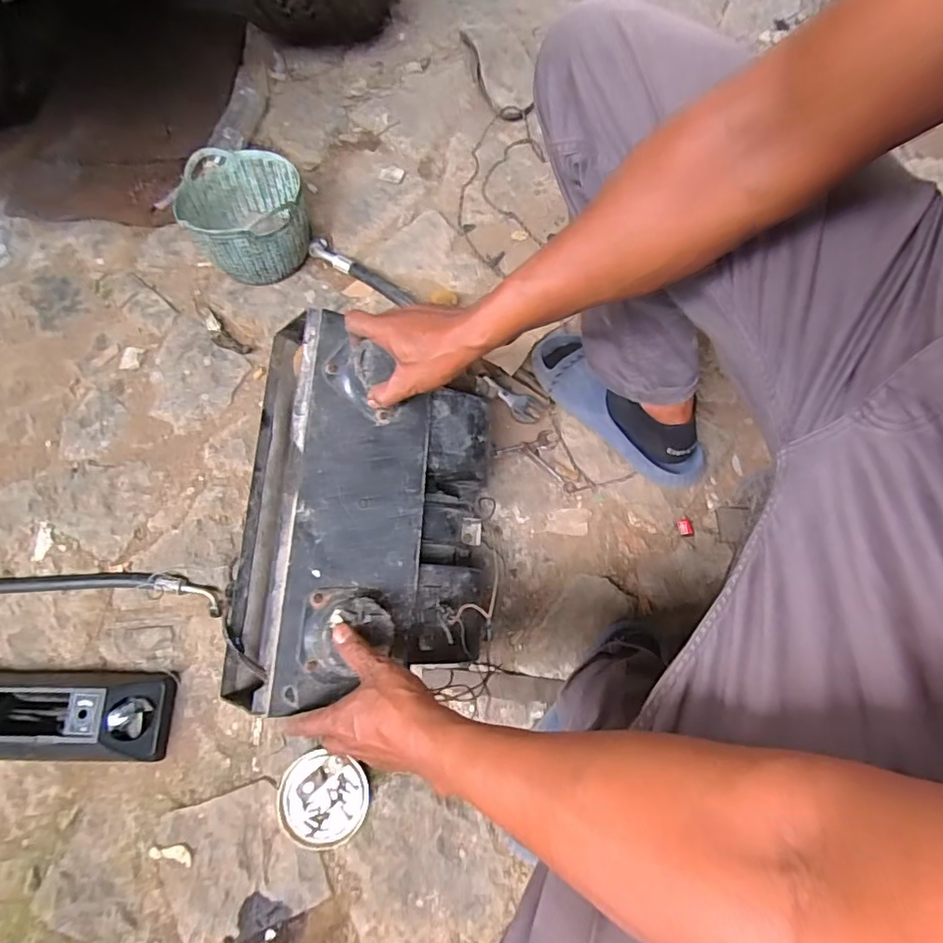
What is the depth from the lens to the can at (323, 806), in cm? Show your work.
Edges: (323, 748), (323, 851)
Actual size across the view ≈ 12.3 cm
Apparent size = 851 - 748 = 103 px
Focal length ≈ 560 px
Distance = focal length · actual size / apparent size = 560 · 12.3 / 103 = 66.9 cm
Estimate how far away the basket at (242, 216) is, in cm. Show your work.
Edges: (173, 214), (308, 214)
Actual size across the view ≈ 22.2 cm
Apparent size = 308 - 173 = 135 px
Distance = focal length · actual size / apparent size = 560 · 22.2 / 135 = 92.1 cm
